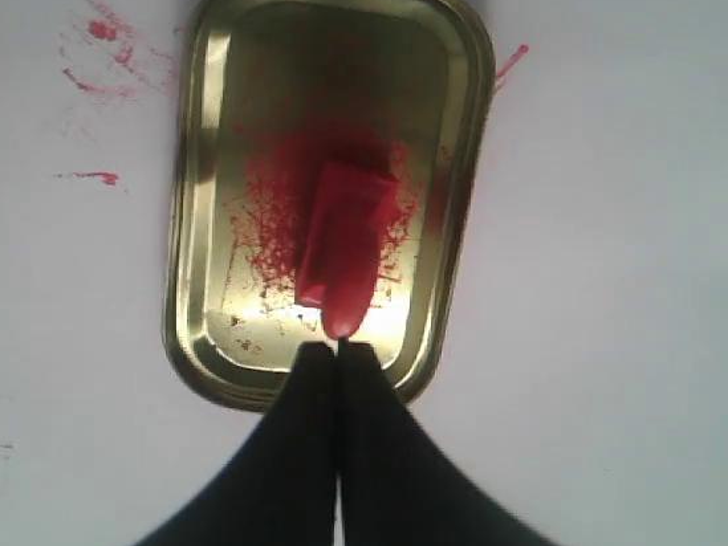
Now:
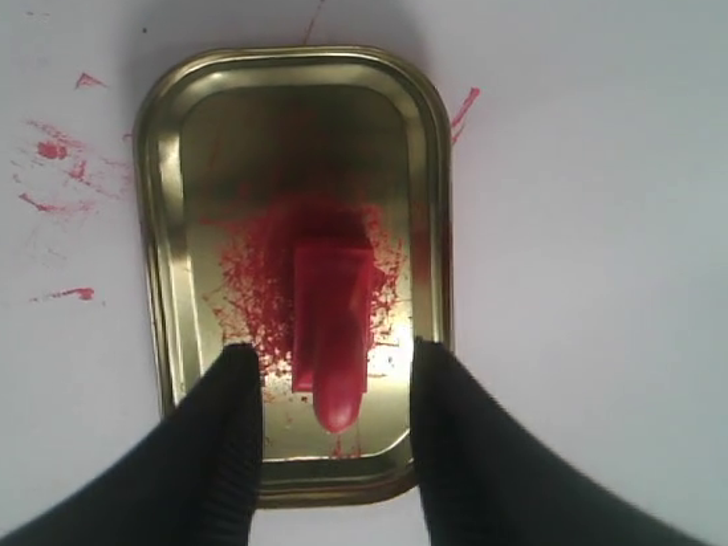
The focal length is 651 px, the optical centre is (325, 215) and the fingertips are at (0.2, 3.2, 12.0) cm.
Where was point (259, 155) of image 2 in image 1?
[303, 73]
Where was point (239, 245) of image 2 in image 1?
[266, 158]
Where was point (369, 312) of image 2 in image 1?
[380, 244]
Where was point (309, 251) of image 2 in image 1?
[335, 174]
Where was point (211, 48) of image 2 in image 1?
out of view
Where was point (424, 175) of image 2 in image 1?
[458, 121]
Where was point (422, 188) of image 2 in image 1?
[453, 134]
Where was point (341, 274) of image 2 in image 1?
[362, 202]
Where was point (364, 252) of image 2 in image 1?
[388, 185]
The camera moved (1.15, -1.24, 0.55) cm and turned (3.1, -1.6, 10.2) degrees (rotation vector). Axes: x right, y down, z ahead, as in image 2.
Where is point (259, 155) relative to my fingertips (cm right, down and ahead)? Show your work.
Same point in image 1: (303, 73)
Lens distortion: small
Corrected for the turn = (303, 73) rotated by (-3.1, 1.6, -10.2) degrees = (300, 114)
Disparity in x = 300 - 259 = 41 px
Pixels from centre = 300 - 325 = -25 px
Depth = (focal length * move right - pixels from centre * move ahead) / disparity = (651 * 1.15 - (-25) * 0.55) / 41 = (748.65 - (-13.75)) / 41 = 762.4 / 41 = 18.6 cm
Right of the camera = (x - centre x) * depth / focal length = (259 - 325) * 18.6 / 651 = -1.9 cm
Down from the camera = (y - centre y) * depth / focal length = (155 - 215) * 18.6 / 651 = -1.7 cm
From the fingertips = (right, down, depth) - fingertips = (-1.9, -1.7, 18.6) - (0.2, 3.2, 12.0) = (-2.1, -4.9, 6.6) cm
Between the fingers? no
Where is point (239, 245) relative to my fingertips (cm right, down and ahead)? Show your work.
Same point in image 1: (266, 158)
Lens distortion: small
Corrected for the turn = (266, 158) rotated by (-3.1, 1.6, -10.2) degrees = (278, 203)
Disparity in y = 203 - 245 = -42 px
Pixels from centre = 203 - 215 = -12 px
Depth = (focal length * move down - pixels from centre * move ahead) / disparity = (651 * (-1.24) - (-12) * 0.55) / (-42) = (-807.24 - (-6.6)) / (-42) = -800.64 / (-42) = 19.1 cm
Right of the camera = (x - centre x) * depth / focal length = (239 - 325) * 19.1 / 651 = -2.5 cm
Down from the camera = (y - centre y) * depth / focal length = (245 - 215) * 19.1 / 651 = 0.9 cm
From the fingertips = (right, down, depth) - fingertips = (-2.5, 0.9, 19.1) - (0.2, 3.2, 12.0) = (-2.7, -2.3, 7.1) cm
Between the fingers? no
